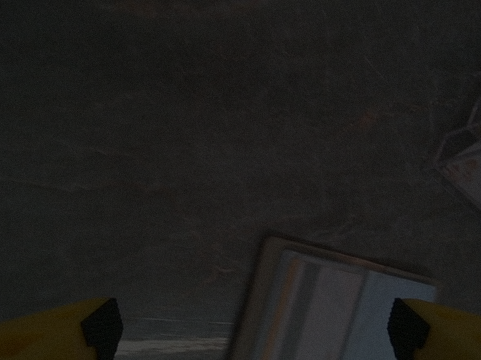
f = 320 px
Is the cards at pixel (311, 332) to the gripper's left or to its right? right
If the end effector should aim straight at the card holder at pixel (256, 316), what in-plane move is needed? right by 1 millimeter and down by 90 millimeters
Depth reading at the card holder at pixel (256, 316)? 208 millimeters
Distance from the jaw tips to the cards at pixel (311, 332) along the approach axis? 88 millimeters
